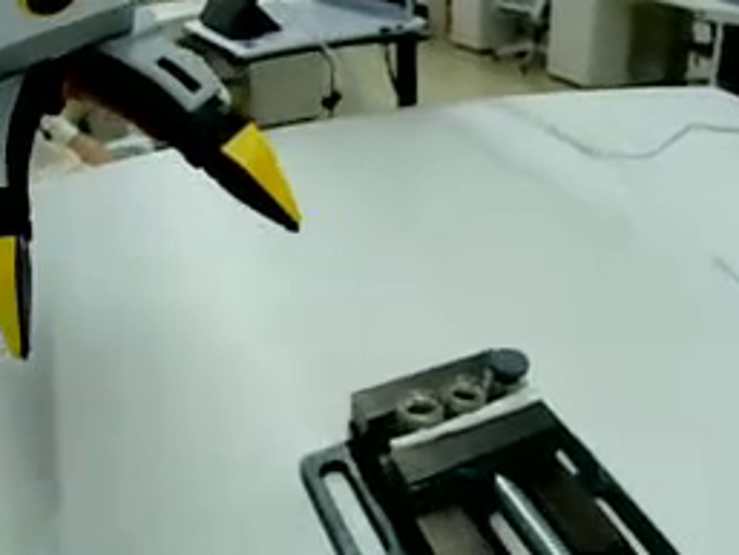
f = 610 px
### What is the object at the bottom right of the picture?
A dark metal vise

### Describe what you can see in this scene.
A gripper with black and yellow fingertips reaches in from the upper left over a large white table. A dark metal device with a slotted base and two ring-shaped metal parts near one end sits on the table. Behind it are another table, pale cabinets and a chair on a light floor.

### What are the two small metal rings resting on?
The dark clamping device

### How much distance separates the camera from the spot at pixel column 481, row 441? Tell me briefly.
Approximately 10 inches.

### What's the depth to the spot at pixel column 677, row 73? Tell me briefly.
About 152 inches.

### How far from the camera would you say the vise @ column 484, row 530 is? Tell me briefly.
About 9 inches from the camera.

